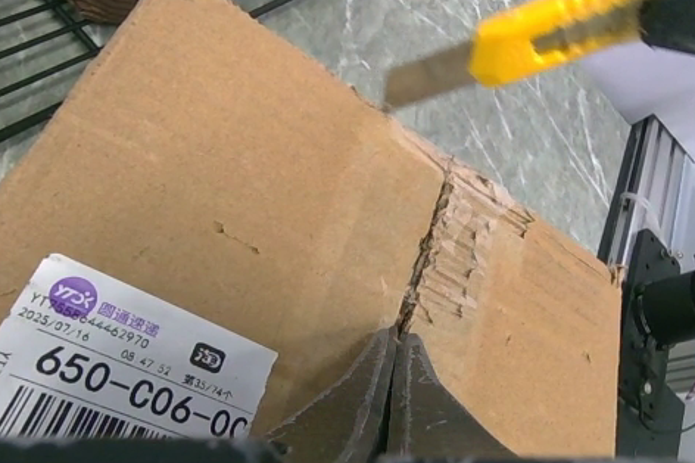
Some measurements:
The bare blade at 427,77 is staying where it is; to get the white label there, must it go farther from the camera or closer to it? Answer in JSON. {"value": "farther"}
Using the bare blade as the origin, is the box at 208,168 up or down along the image's vertical axis? Answer in JSON. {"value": "down"}
right or left: where does the white label have to go to get to the bare blade? Answer in JSON. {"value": "right"}
which direction does the box at 208,168 have to move sideways to be centered in the pic? Answer in JSON. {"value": "right"}
In the frame, which way do you look from the bare blade to find the white label: down or up? Answer in JSON. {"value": "down"}
